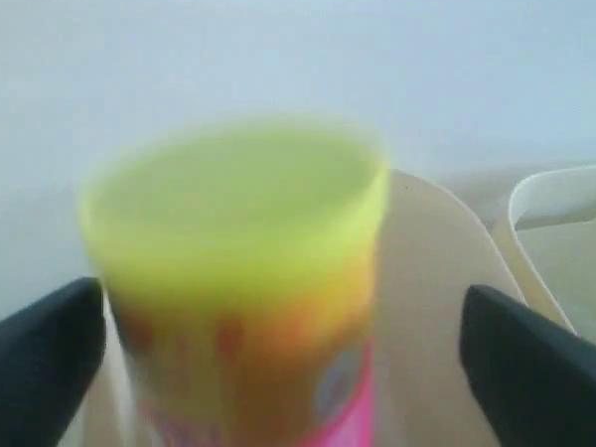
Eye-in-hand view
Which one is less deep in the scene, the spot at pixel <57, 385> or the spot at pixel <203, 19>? The nearer to the camera, of the spot at pixel <57, 385> and the spot at pixel <203, 19>, is the spot at pixel <57, 385>.
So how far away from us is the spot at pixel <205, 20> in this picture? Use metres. The depth at the spot at pixel <205, 20> is 0.172 m.
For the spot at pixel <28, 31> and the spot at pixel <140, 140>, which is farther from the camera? Of the spot at pixel <28, 31> and the spot at pixel <140, 140>, the one with the larger depth is the spot at pixel <140, 140>.
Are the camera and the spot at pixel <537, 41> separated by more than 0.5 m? no
